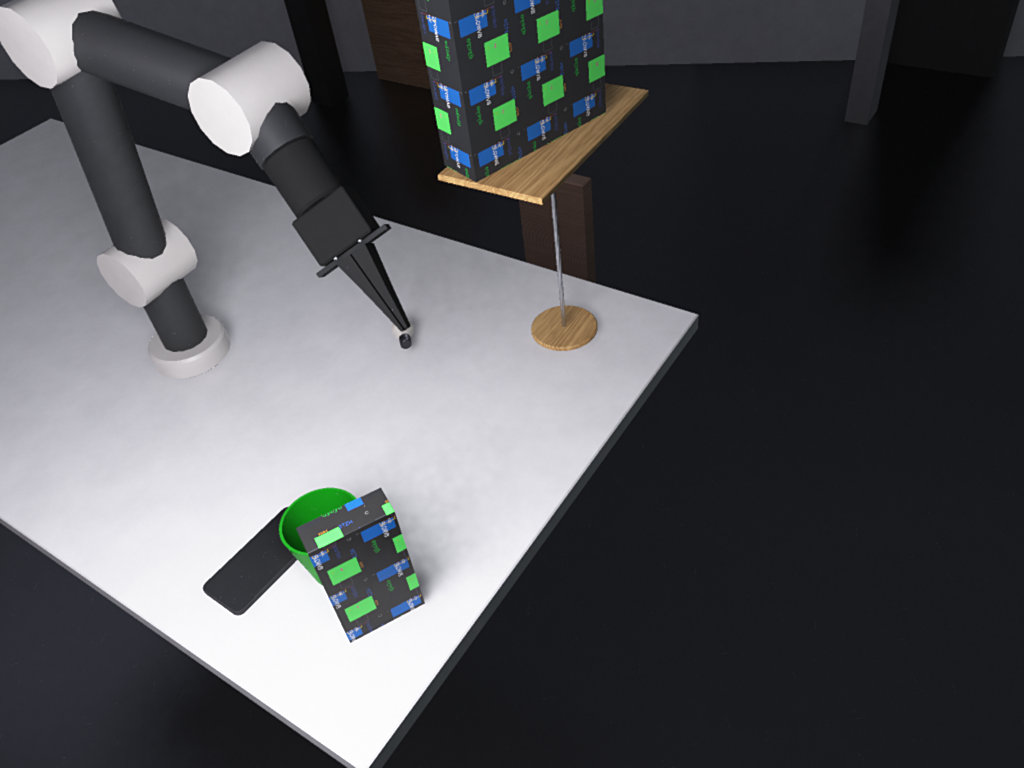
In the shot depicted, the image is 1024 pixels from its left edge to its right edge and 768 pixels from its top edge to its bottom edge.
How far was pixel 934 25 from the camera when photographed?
3450mm

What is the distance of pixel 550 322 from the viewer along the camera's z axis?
125.0 cm

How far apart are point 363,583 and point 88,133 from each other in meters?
0.611

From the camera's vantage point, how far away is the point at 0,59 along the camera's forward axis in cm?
449.2

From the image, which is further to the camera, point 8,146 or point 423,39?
point 8,146

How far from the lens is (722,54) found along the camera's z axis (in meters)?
3.787

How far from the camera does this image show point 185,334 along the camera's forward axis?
123.3 cm

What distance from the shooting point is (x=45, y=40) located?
0.874 m

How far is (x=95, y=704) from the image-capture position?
1886mm

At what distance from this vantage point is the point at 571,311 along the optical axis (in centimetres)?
126.2

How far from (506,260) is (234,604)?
691 millimetres

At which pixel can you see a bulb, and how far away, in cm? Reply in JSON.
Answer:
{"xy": [403, 336], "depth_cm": 123.7}

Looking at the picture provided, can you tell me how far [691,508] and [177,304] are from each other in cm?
134.5

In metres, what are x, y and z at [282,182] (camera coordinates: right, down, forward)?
(-0.246, -0.216, 0.910)

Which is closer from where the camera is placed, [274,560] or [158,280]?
[274,560]

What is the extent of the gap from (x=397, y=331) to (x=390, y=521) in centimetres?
46.8

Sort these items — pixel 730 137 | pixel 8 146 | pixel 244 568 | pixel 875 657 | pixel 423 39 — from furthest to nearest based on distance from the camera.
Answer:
pixel 730 137
pixel 8 146
pixel 875 657
pixel 244 568
pixel 423 39

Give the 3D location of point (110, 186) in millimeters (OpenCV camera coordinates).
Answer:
(-492, -242, 1042)
